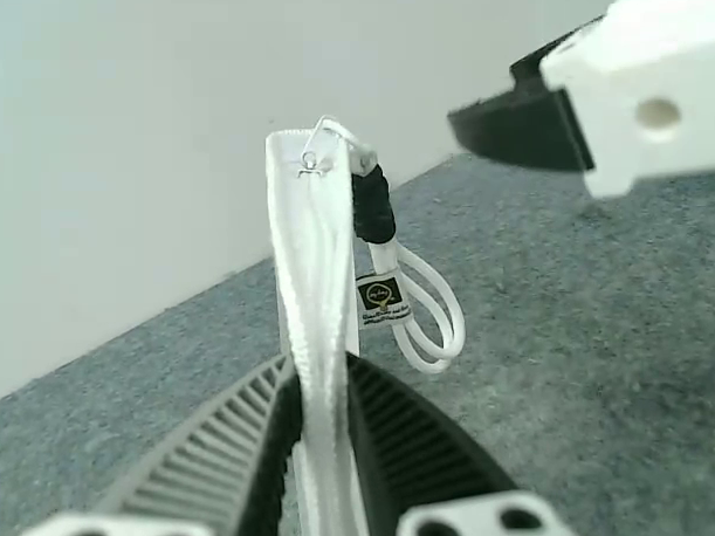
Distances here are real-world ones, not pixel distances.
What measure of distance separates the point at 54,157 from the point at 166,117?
0.10 meters

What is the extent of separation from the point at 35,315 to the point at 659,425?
0.53 m

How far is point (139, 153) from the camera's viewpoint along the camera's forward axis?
1.639 feet

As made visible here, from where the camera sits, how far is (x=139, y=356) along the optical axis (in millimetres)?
494

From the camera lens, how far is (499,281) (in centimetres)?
37.2

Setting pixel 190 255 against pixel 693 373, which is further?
pixel 190 255

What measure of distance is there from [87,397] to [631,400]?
431 millimetres

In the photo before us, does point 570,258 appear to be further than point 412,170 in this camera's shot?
No

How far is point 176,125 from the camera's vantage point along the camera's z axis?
0.50 meters

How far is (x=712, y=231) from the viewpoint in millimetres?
363

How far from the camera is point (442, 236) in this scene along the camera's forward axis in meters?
0.44

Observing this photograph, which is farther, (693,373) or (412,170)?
(412,170)

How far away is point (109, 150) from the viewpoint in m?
0.49

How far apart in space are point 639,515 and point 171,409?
338 mm

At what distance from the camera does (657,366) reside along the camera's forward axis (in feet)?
0.94

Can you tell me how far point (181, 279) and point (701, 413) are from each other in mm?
483

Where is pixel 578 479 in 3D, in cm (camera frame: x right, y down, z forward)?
(10.5, 10.1, 25.2)

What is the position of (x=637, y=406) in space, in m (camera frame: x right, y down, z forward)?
(0.145, 0.072, 0.273)

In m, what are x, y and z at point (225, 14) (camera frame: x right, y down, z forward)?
(-0.121, -0.231, 0.485)

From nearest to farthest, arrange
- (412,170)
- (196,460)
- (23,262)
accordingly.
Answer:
(196,460) < (23,262) < (412,170)

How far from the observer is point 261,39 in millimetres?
510

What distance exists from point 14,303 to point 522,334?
46.4 cm

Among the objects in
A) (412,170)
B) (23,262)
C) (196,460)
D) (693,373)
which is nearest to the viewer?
(196,460)
